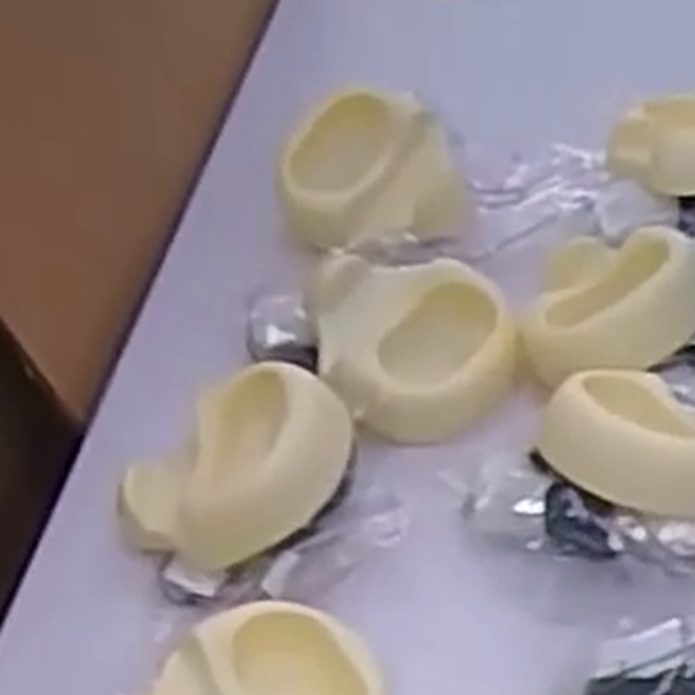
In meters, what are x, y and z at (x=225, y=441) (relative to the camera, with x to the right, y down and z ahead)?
(-0.038, 0.030, 0.471)

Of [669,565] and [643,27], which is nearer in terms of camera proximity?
[669,565]

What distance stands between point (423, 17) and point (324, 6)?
55mm

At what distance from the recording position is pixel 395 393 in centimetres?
49.3

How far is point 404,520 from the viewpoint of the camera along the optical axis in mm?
450

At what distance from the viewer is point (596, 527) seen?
424 millimetres

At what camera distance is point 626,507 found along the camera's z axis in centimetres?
41.9

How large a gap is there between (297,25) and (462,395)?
351mm

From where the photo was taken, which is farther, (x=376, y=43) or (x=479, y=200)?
(x=376, y=43)

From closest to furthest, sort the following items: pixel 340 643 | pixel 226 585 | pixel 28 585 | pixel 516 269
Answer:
pixel 340 643 < pixel 226 585 < pixel 28 585 < pixel 516 269

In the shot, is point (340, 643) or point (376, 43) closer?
point (340, 643)

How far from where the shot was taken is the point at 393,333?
0.504 m

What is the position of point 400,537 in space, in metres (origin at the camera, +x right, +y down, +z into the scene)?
(0.016, 0.057, 0.449)

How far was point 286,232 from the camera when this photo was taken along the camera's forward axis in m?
0.578

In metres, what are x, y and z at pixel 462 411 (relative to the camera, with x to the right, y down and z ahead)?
(0.038, 0.021, 0.495)

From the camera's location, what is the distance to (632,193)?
55.0cm

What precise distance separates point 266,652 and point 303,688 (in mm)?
18

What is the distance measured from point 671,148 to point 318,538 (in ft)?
0.713

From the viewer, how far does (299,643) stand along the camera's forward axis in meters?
0.411

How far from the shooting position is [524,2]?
0.744m

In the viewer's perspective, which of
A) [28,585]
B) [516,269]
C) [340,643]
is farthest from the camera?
[516,269]

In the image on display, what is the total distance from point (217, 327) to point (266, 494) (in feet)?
0.383

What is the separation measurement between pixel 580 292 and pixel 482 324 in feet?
0.115
